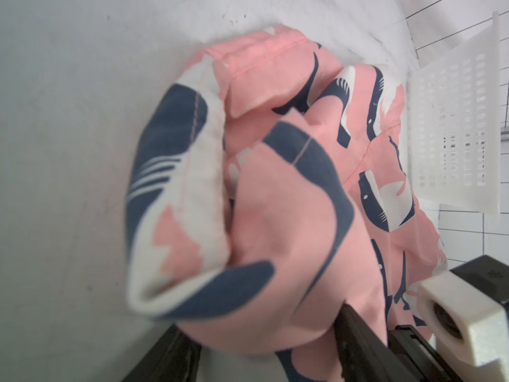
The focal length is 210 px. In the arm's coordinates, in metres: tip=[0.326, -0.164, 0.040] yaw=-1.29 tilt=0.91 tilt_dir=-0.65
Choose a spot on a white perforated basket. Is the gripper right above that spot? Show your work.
White perforated basket: pixel (456, 132)
Where the gripper would land: (224, 294)
Error right in the image ≈ 0.365 m
Error up in the image ≈ 0.136 m
Image right, in the arm's axes = (cos(yaw), sin(yaw)) = (cos(-1.29), sin(-1.29)) = (0.277, -0.961)
Image up, in the arm's axes = (-sin(yaw), cos(yaw)) = (0.961, 0.277)
Move = error right × image right + error up × image up = 0.365 × (0.277, -0.961) + 0.136 × (0.961, 0.277) = (0.232, -0.313) m
Target = tip + move = (0.326, -0.164) + (0.232, -0.313) = (0.558, -0.477) m
Distance to move = √(0.232² + (-0.313)²) = 0.390 m
Lined up (within 0.02 m)? 0.390 ≥ 0.02, so no
